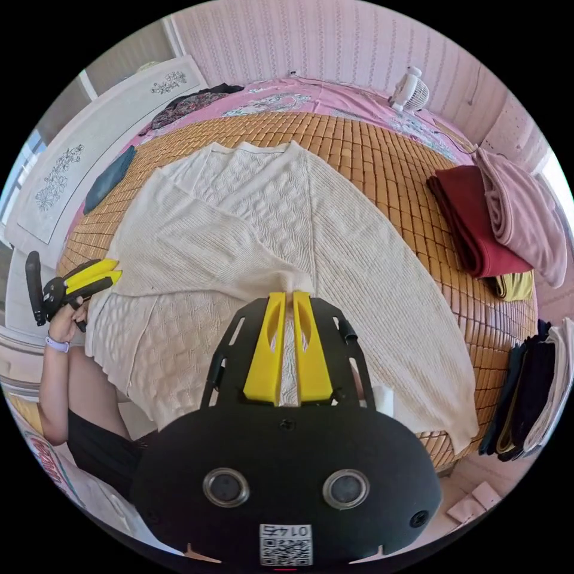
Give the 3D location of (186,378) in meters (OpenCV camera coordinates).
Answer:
(-0.124, 0.104, 0.168)

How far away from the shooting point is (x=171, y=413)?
0.511 ft

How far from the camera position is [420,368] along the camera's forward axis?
0.540 feet

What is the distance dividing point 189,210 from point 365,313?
1.030 ft

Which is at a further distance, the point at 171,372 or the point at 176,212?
the point at 176,212

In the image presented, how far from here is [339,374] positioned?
6.4 cm

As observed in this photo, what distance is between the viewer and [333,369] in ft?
0.216

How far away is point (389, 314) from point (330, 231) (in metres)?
0.131

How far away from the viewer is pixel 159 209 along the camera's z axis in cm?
24.5

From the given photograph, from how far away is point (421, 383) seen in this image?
159mm

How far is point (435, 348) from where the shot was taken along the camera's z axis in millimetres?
168

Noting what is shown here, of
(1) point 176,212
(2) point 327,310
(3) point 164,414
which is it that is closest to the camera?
(2) point 327,310

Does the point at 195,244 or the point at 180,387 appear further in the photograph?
the point at 195,244

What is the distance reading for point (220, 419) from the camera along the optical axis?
44 millimetres

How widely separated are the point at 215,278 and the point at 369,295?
0.190m

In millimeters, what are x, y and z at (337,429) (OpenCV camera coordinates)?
(16, 43, 42)

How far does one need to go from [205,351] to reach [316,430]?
17.1 centimetres

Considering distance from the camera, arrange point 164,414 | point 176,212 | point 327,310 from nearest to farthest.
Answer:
point 327,310 → point 164,414 → point 176,212

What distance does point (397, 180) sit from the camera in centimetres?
24.4

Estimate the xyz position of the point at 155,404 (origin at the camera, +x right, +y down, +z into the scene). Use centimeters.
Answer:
(-18.4, 15.5, 15.8)

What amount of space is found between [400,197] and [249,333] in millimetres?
327

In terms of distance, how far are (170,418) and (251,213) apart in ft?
1.019
